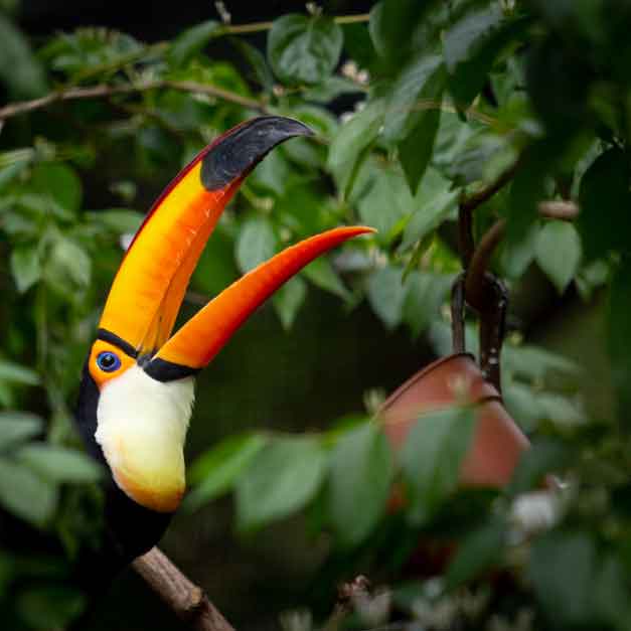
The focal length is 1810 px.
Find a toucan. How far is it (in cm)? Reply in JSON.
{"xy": [149, 348], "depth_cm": 122.4}
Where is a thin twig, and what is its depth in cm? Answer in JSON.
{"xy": [82, 96], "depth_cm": 147.7}
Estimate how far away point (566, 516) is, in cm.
76.4
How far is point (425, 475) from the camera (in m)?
0.77
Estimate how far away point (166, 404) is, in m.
1.20
